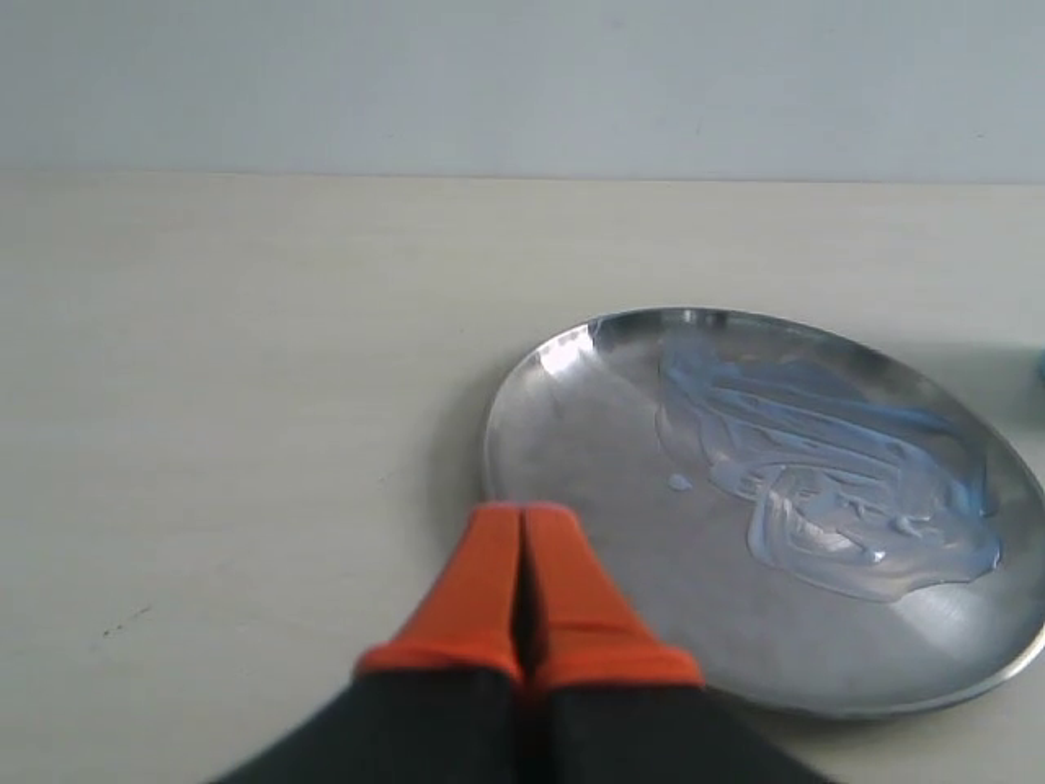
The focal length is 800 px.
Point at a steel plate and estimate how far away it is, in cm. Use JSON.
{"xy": [567, 347], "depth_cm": 45.3}
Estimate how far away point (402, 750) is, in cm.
6.2
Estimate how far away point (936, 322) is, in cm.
51.5
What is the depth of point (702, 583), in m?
0.333
